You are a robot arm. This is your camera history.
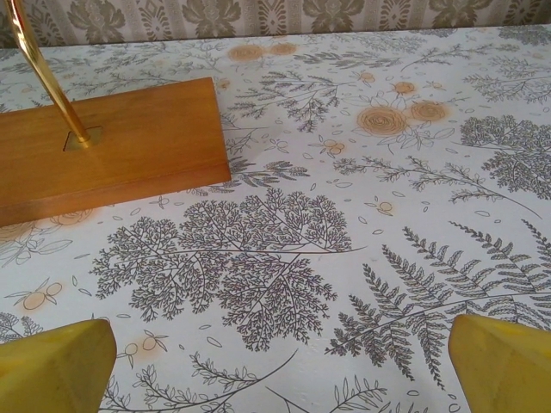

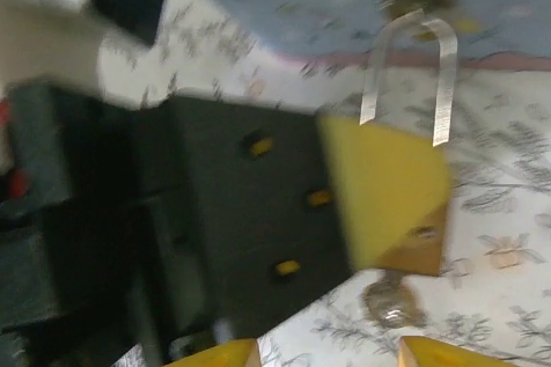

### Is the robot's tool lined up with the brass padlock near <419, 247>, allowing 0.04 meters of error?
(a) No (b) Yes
(b)

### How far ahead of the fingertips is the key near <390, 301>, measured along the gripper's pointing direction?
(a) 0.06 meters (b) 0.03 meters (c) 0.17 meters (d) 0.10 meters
(a)

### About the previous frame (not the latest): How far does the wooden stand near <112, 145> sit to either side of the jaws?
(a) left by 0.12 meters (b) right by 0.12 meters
(a)

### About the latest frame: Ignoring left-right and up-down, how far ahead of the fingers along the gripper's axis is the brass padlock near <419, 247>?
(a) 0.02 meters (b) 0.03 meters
(b)

